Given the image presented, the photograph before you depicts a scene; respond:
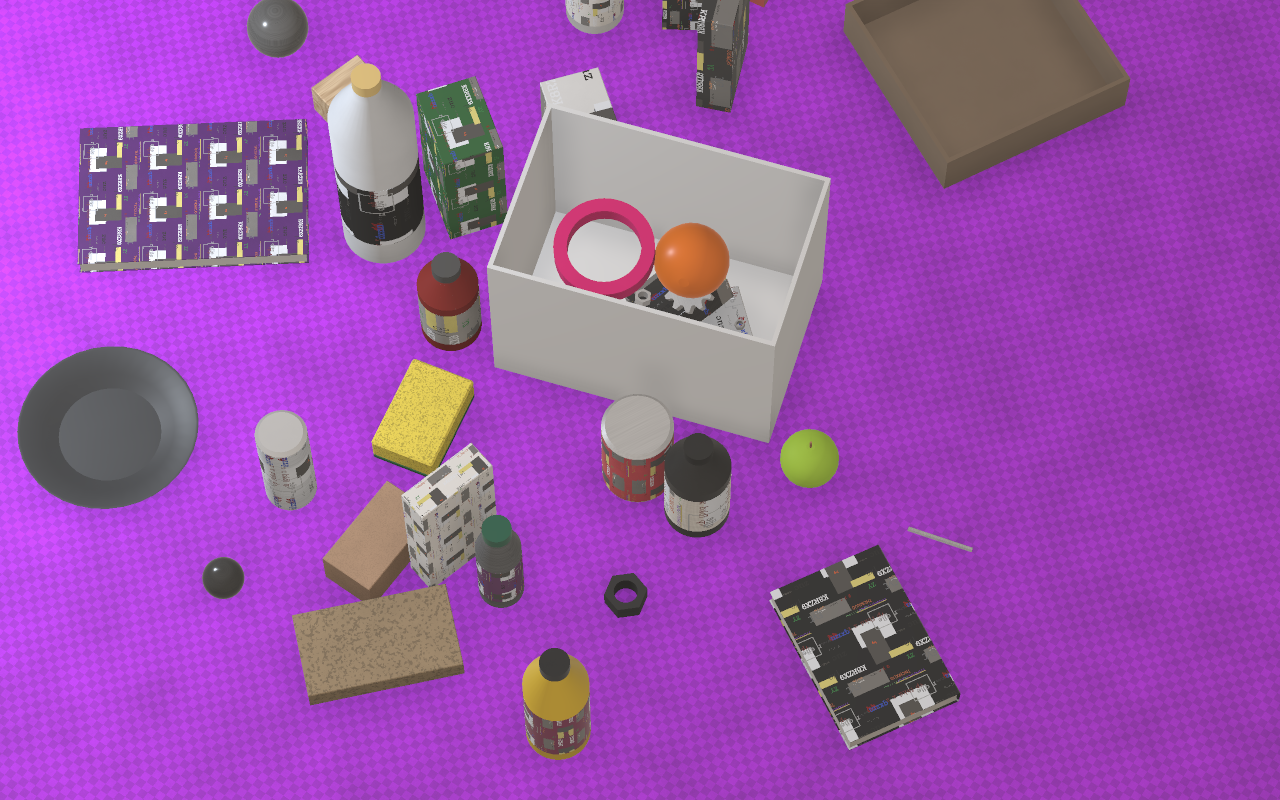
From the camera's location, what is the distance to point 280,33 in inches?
166.25

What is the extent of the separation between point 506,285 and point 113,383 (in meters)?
0.457

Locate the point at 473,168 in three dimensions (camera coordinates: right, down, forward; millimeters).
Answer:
(-173, -240, 4058)

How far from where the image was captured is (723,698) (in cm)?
394.0

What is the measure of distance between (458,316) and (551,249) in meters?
0.167

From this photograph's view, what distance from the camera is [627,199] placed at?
13.498 feet

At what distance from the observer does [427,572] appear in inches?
155.87

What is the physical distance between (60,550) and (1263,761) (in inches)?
48.77

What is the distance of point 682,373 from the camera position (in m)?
3.985

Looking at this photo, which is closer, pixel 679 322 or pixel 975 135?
pixel 679 322

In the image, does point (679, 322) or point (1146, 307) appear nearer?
point (679, 322)

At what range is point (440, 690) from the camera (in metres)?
3.945

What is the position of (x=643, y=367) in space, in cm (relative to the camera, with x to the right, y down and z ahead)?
(0.4, -3.3, 400.0)

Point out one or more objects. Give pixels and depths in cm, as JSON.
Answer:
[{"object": "nut", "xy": [622, 584], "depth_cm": 398.4}]

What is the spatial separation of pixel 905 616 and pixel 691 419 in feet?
1.034

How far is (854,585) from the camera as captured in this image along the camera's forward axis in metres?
3.971

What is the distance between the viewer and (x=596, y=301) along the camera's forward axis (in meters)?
3.902
